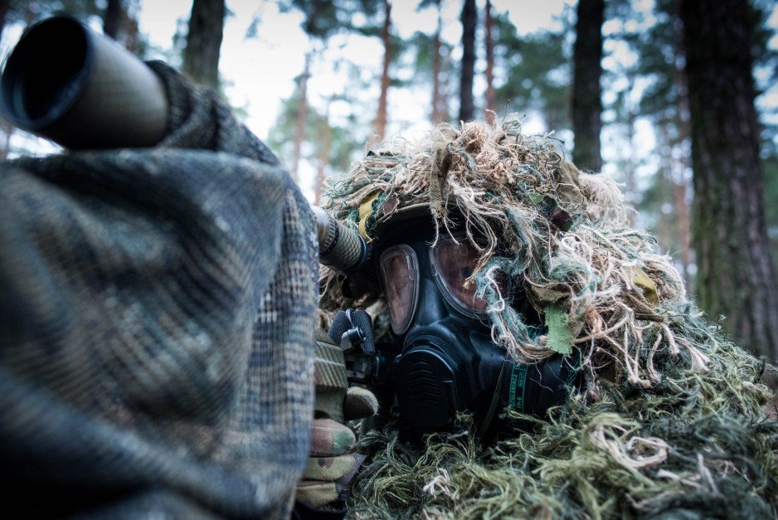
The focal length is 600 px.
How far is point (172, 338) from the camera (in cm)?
29.6
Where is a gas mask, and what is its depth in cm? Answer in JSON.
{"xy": [450, 337], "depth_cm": 50.0}
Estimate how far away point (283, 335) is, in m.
0.352
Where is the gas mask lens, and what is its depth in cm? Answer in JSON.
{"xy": [400, 284], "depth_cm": 55.7}
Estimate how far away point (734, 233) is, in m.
0.825
